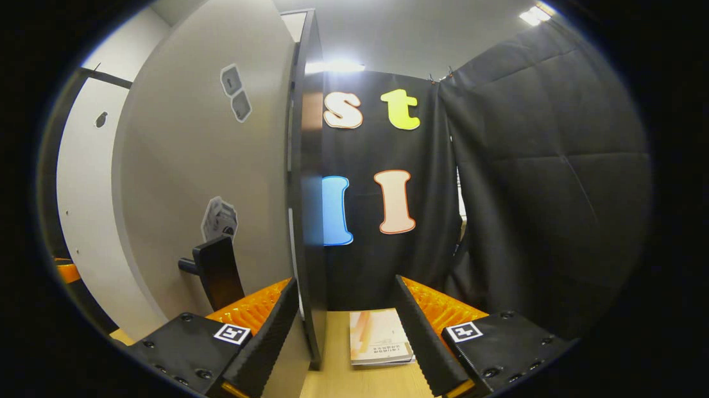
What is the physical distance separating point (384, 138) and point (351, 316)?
838 millimetres

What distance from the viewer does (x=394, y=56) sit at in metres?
0.951

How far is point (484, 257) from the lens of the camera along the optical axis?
2.177 feet

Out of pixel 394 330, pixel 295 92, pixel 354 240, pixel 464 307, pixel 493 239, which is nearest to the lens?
pixel 464 307

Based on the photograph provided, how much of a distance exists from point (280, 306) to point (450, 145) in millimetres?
1028

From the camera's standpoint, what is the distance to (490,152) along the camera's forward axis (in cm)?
64.1

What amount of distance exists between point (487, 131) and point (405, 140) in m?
0.390

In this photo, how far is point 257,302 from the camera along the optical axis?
0.327 feet

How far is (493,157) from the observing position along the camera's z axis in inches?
24.78

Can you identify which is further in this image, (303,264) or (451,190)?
(451,190)

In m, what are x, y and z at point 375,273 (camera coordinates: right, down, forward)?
(0.094, 0.375, 0.847)

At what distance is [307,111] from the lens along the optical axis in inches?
12.12

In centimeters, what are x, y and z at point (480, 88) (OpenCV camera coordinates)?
(54.1, -51.9, 61.0)

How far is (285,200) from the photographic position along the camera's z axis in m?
0.283

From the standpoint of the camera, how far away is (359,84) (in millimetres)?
854

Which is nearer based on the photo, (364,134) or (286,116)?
(286,116)

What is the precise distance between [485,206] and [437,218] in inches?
9.95

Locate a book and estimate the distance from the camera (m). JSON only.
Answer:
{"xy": [378, 346], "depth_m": 0.445}
